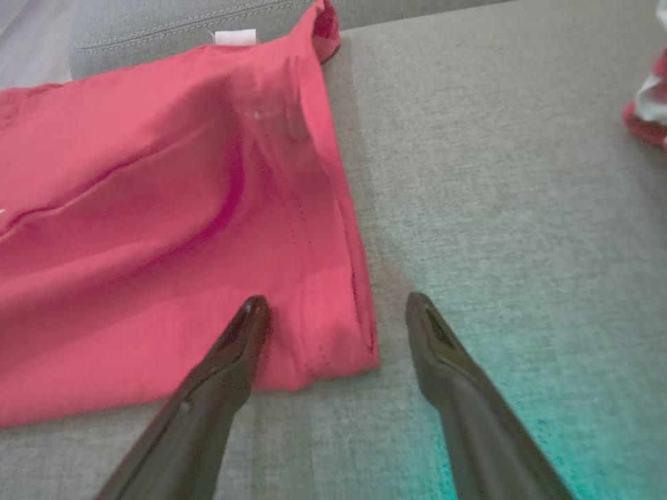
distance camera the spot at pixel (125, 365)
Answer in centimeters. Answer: It's 10.2 centimetres away.
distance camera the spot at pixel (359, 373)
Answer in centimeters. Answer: It's 9.3 centimetres away.
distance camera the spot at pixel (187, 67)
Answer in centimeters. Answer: It's 21.3 centimetres away.
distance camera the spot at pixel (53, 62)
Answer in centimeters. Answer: It's 110.9 centimetres away.
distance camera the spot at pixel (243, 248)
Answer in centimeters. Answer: It's 12.0 centimetres away.
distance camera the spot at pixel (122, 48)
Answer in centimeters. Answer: It's 35.4 centimetres away.
